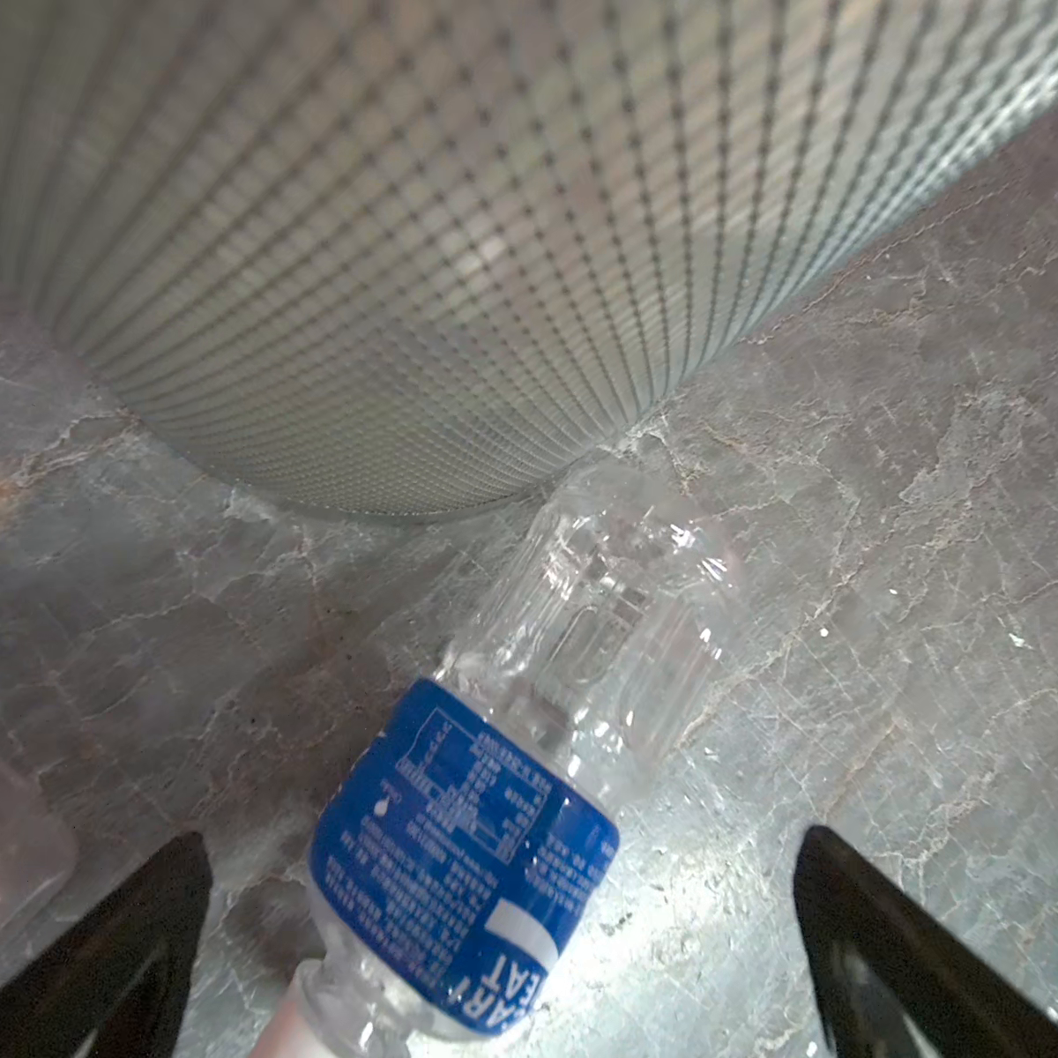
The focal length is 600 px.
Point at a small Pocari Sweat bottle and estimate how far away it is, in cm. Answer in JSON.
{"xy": [464, 835], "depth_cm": 12.1}
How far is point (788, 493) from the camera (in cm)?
23.6
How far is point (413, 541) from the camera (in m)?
0.196
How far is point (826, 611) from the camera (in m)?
0.229
